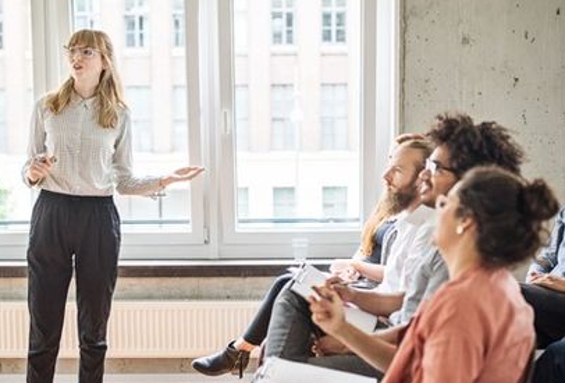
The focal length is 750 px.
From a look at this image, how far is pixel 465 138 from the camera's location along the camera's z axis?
2197mm

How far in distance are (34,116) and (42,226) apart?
0.45m

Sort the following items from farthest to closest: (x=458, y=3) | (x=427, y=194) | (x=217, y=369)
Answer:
(x=458, y=3), (x=217, y=369), (x=427, y=194)

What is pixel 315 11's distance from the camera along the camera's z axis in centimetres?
373

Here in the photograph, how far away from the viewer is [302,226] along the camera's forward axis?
3.84 meters

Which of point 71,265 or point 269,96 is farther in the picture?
point 269,96

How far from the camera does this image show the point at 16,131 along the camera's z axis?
3779mm

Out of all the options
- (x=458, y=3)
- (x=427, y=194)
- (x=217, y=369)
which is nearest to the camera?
(x=427, y=194)

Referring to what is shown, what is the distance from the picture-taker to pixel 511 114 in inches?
140

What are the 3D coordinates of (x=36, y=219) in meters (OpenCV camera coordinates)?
(-0.94, 0.11, 2.84)

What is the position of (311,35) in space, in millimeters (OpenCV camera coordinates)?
(140, -770, 3749)

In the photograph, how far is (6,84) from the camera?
12.3 ft

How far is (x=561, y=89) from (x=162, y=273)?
2.07m

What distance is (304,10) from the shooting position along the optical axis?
3734 millimetres

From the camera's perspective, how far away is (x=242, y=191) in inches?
151

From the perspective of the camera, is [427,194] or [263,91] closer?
[427,194]

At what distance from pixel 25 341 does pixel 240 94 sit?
1.59 m

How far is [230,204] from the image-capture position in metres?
3.78

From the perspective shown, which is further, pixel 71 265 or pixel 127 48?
pixel 127 48

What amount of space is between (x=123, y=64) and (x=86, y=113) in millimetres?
892

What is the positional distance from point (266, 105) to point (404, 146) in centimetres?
124

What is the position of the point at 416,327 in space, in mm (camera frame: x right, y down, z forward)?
(283, 288, 1600)

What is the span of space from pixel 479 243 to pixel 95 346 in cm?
184
